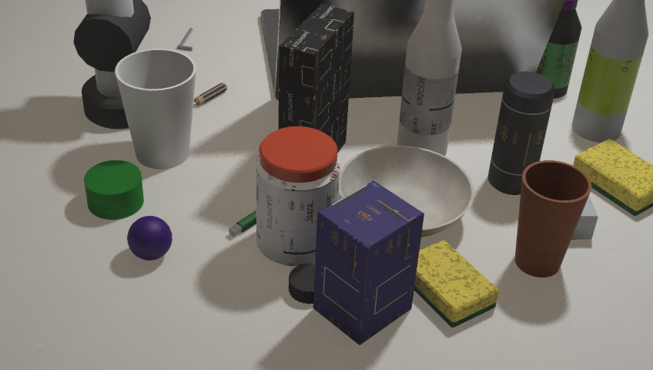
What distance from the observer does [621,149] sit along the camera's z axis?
1.102m

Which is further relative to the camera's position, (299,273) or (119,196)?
(119,196)

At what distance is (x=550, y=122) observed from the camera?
1.190 metres

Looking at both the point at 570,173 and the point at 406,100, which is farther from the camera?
the point at 406,100

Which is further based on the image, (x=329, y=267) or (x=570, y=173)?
(x=570, y=173)

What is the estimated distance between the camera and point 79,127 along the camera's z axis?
114.1cm

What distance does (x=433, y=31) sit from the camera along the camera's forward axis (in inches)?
40.09

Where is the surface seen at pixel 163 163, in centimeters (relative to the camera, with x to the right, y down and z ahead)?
(-18.4, -2.5, 107.8)

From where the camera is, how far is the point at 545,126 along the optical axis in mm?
1022

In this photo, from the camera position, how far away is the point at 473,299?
0.905 metres

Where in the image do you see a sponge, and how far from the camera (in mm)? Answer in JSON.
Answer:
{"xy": [618, 175], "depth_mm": 1064}

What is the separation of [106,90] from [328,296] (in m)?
0.414

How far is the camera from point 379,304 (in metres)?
0.873

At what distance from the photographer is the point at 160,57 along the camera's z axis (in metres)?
1.074

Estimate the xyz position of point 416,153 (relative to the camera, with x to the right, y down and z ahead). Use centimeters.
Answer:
(10.0, -3.5, 106.9)

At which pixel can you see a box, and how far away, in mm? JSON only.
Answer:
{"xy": [366, 260], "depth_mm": 820}

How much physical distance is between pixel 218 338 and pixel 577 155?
472 millimetres

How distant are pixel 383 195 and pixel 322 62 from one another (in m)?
0.187

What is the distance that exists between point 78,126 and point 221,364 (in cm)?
41.8
